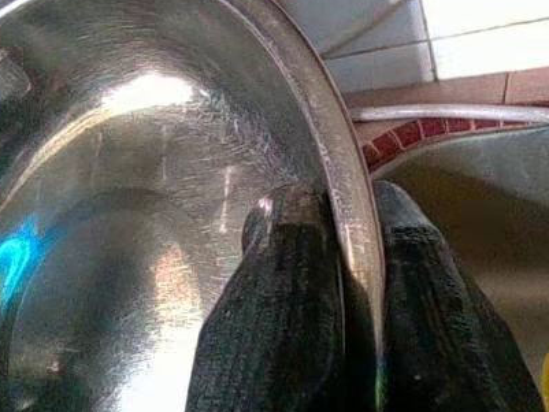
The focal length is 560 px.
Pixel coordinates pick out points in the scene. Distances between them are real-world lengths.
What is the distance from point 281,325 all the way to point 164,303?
0.078 meters

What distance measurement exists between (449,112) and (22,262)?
0.294 meters

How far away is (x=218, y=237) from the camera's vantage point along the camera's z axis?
0.129 m

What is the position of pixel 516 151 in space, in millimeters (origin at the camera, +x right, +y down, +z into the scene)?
(159, -36, 356)

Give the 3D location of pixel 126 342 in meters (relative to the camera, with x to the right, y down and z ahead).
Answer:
(-0.037, 0.034, 0.139)

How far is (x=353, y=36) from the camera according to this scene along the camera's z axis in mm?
439

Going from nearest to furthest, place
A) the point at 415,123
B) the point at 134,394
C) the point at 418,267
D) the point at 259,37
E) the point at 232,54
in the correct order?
the point at 418,267, the point at 259,37, the point at 232,54, the point at 134,394, the point at 415,123

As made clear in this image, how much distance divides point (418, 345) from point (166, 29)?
3.71 inches

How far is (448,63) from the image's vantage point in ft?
1.384

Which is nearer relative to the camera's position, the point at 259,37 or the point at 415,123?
the point at 259,37

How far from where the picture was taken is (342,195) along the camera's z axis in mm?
76

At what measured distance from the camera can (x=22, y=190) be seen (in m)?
0.169

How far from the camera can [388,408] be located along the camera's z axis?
6.6 cm

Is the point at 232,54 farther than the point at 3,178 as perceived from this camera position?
No

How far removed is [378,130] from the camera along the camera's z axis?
0.392m

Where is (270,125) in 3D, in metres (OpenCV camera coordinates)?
(-0.001, -0.017, 0.117)

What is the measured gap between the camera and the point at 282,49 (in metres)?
0.087

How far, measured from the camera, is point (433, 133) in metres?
0.378

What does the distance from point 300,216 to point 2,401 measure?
0.415ft

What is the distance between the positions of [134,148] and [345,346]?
98mm

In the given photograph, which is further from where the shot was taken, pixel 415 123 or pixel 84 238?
pixel 415 123

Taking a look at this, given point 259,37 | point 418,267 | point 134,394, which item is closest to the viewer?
point 418,267

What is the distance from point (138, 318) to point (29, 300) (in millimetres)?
45
